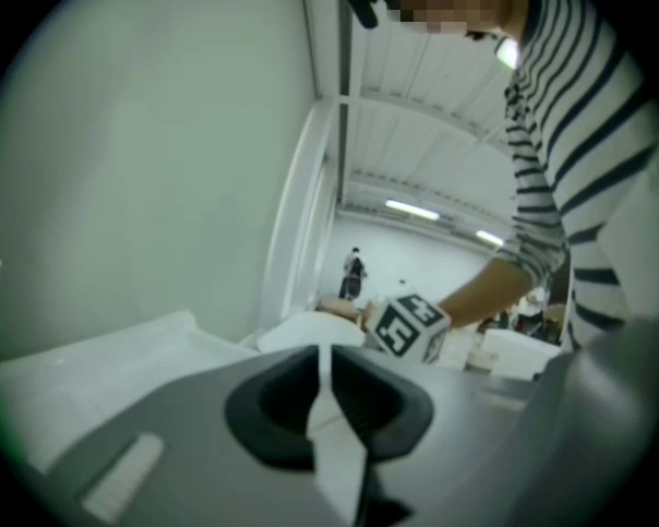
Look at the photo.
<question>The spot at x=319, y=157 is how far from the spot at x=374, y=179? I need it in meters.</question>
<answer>I get 1.87 meters.</answer>
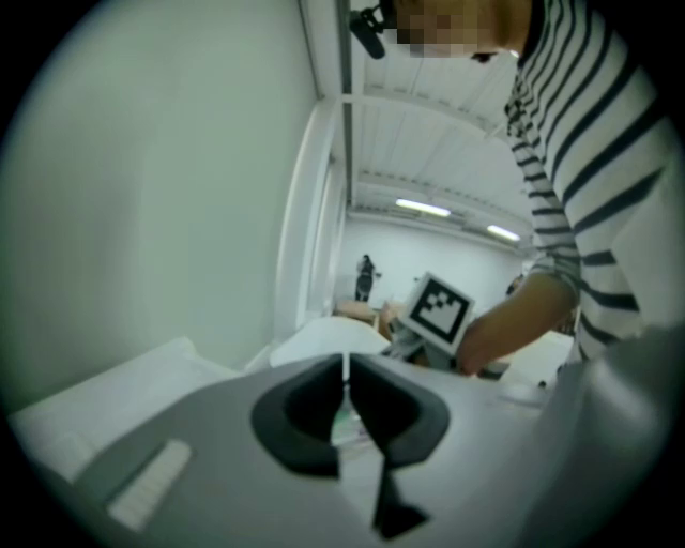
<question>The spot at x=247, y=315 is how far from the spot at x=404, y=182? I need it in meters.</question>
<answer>I get 2.95 meters.</answer>
